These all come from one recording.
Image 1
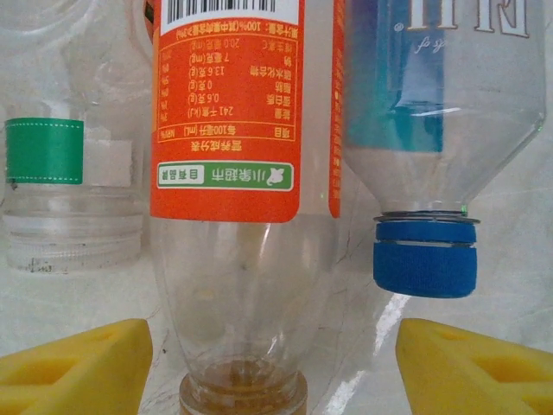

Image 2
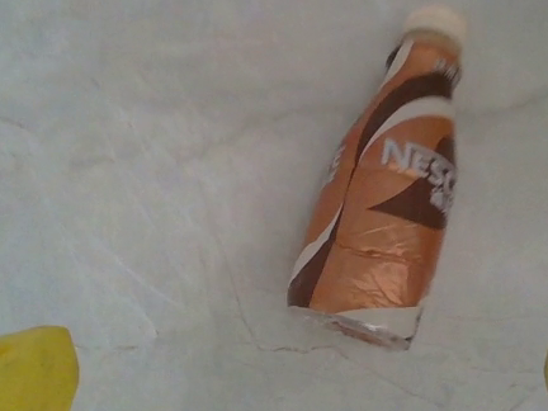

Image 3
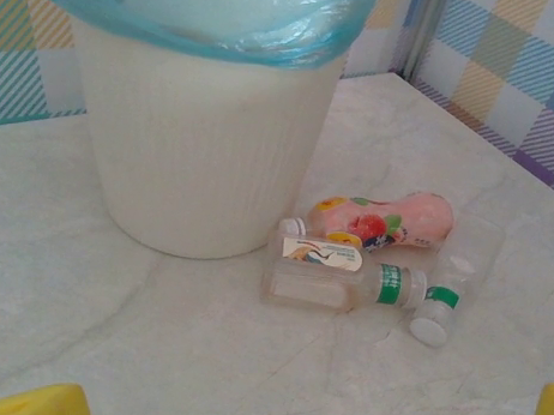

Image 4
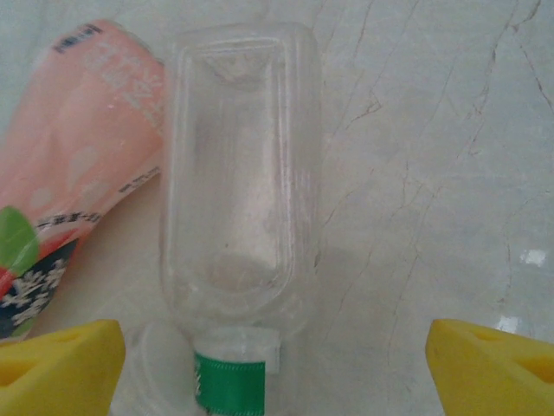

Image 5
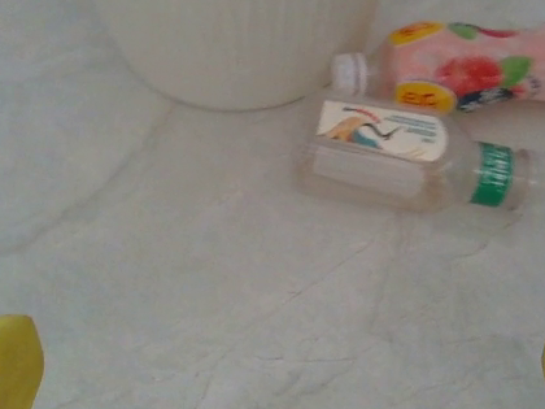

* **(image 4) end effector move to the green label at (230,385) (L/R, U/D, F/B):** 1 cm to the left / 3 cm down / 1 cm forward
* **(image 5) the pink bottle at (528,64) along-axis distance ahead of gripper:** 26 cm
